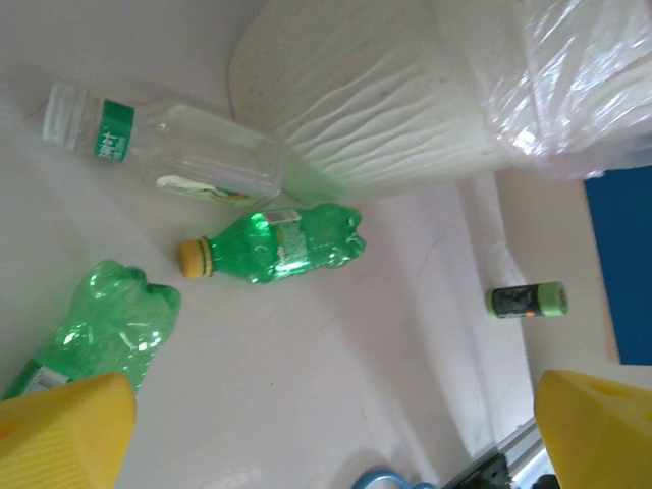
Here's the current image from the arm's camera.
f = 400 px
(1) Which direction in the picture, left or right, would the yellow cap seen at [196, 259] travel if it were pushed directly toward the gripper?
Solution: Right
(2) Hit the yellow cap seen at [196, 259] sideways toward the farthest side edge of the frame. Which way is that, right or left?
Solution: Right
